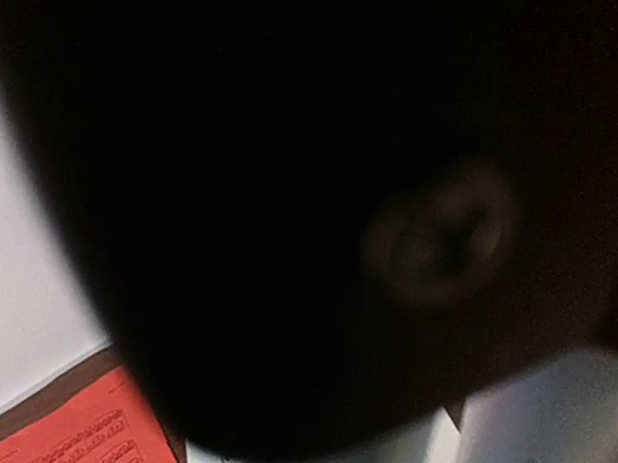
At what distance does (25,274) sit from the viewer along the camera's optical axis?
0.450 metres

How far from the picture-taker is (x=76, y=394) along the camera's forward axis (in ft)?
1.484

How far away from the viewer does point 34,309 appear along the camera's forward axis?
46.8 centimetres

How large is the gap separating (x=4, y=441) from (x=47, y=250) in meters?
0.220

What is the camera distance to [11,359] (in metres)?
0.471

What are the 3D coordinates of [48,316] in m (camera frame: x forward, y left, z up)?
(0.478, 0.298, -0.093)

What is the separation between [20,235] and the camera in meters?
0.434

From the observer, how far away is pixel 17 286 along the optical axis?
17.67 inches

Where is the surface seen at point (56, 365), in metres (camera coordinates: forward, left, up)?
(0.504, 0.308, -0.159)

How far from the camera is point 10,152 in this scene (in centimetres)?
40.1

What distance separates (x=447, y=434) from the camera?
12.44 inches

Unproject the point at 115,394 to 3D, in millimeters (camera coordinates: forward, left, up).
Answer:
(436, 199, -164)

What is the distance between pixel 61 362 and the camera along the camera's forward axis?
19.89 inches
